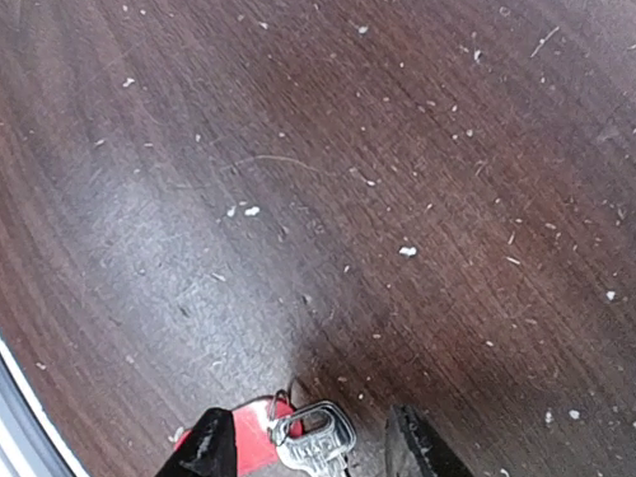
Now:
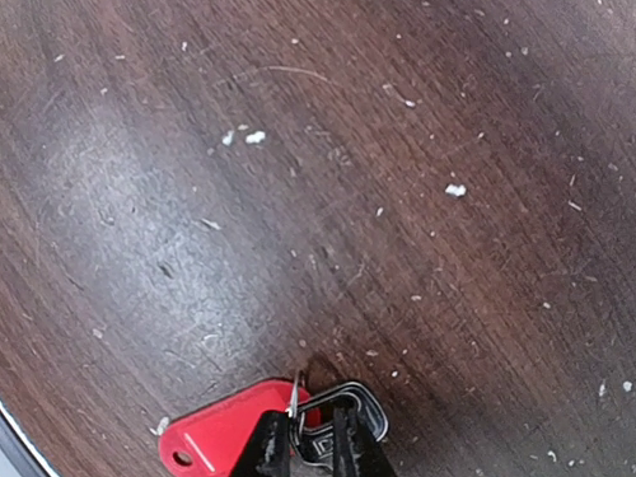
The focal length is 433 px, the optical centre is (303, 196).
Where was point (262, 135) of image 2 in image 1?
[257, 209]
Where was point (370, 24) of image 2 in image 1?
[341, 119]
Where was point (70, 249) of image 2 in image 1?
[110, 293]
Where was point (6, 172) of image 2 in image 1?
[58, 230]
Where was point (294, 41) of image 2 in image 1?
[281, 134]
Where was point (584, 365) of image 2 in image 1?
[528, 395]
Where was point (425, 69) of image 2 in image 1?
[384, 154]
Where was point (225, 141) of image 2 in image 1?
[229, 214]
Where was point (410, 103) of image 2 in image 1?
[371, 183]
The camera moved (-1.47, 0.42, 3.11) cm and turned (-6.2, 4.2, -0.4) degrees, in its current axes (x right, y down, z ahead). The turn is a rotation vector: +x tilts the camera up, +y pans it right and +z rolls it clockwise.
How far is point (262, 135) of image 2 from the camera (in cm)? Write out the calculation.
Same point in image 1: (257, 209)
Lens distortion: small
Corrected for the turn = (257, 209) rotated by (6.2, -4.2, 0.4) degrees = (224, 162)
Shift in x = 224 - 262 = -38 px
Pixels from centre = 224 - 303 = -79 px
Depth = (focal length * move right - pixels from centre * move ahead) / shift = (433 * (-1.47) - (-79) * 3.11) / (-38) = (-636.51 - (-245.69)) / (-38) = -390.82 / (-38) = 10.3 cm
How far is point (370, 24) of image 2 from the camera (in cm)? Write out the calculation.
Same point in image 1: (341, 119)
Lens distortion: too large to triangulate
Depth ~ 10.2 cm
